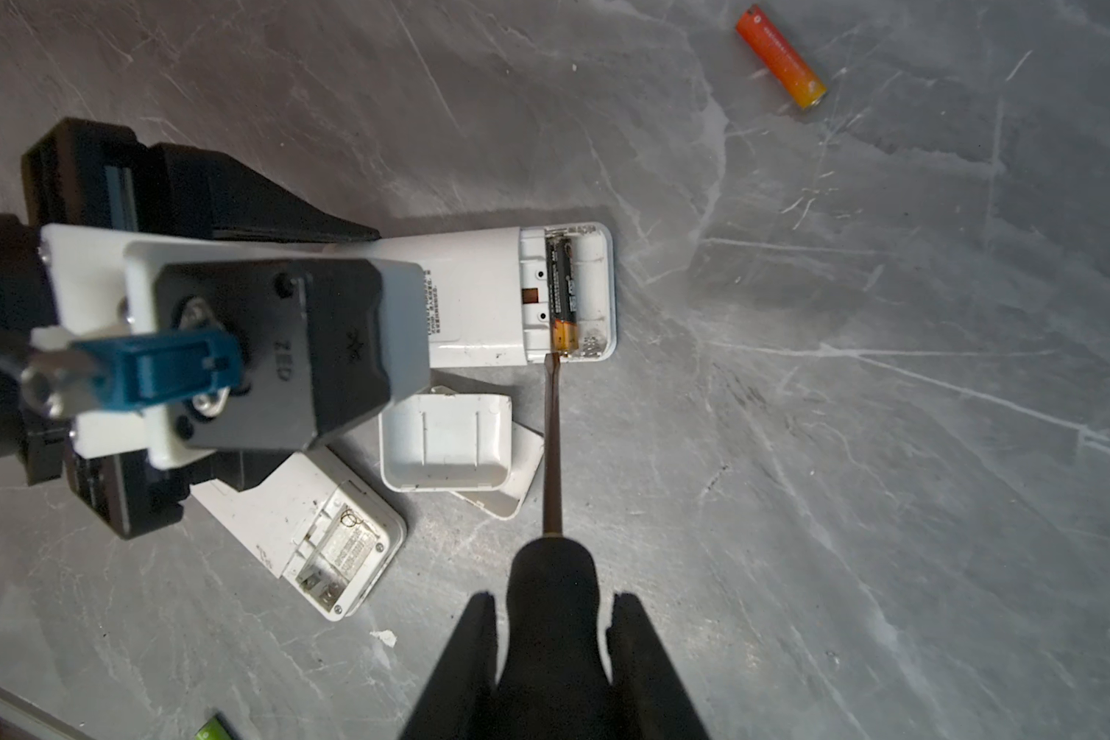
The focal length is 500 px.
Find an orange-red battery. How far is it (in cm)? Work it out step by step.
Position in the image: (758, 31)
Opposite edges: (743, 13), (818, 102)
Apparent size = sqrt((818 - 743)^2 + (102 - 13)^2) = 116 px
True size ≈ 4.2 cm
Depth = focal length * true size / apparent size = 500 * 4.2 / 116 = 18.1 cm
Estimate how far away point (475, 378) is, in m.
0.226
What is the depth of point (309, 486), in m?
0.227
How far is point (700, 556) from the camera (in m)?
0.208
